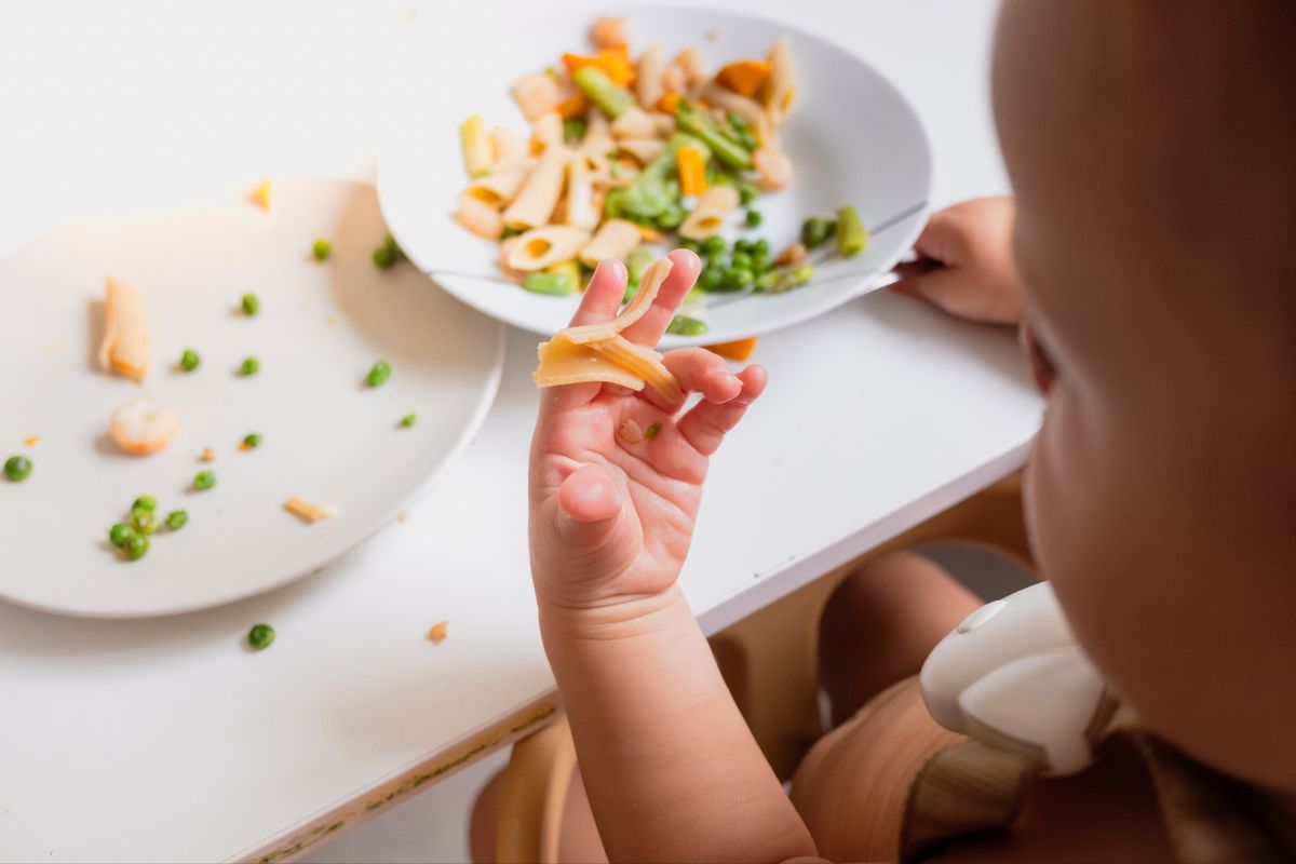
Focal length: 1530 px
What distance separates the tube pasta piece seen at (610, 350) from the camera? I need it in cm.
~44.5 centimetres.

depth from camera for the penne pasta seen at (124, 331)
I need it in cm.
~50.4 centimetres.

